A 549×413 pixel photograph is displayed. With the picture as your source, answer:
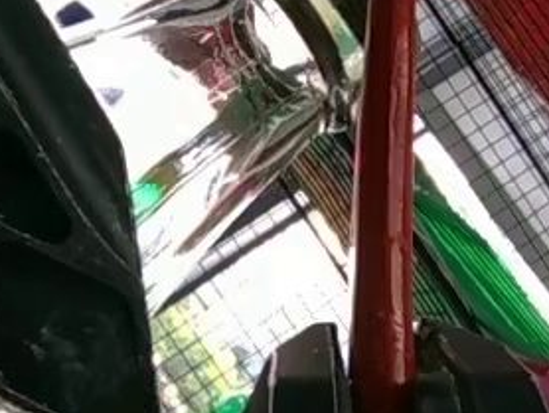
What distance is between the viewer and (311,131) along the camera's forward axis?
0.117 metres

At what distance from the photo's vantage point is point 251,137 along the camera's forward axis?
0.376 feet

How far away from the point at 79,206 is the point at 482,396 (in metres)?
0.040

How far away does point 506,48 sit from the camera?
19.66 inches

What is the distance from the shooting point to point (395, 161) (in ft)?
0.302

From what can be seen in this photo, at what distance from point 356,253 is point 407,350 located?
0.040 ft

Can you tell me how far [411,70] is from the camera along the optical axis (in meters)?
0.103

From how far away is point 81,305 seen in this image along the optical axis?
70 mm

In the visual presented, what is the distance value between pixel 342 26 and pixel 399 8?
11 mm

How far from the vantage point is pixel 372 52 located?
0.349 ft

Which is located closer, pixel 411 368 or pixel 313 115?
pixel 411 368

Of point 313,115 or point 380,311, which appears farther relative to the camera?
point 313,115

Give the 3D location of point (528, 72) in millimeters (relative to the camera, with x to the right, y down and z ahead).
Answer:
(158, -83, 490)

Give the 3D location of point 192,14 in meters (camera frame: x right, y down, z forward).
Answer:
(-0.012, -0.027, 0.115)

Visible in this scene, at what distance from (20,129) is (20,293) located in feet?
0.047

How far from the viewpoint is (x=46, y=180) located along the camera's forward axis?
0.065m

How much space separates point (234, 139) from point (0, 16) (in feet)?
0.171

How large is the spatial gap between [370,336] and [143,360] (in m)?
0.024

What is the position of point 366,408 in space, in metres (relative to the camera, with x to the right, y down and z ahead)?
(0.009, 0.020, 0.077)

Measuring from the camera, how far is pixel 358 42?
12.0 centimetres
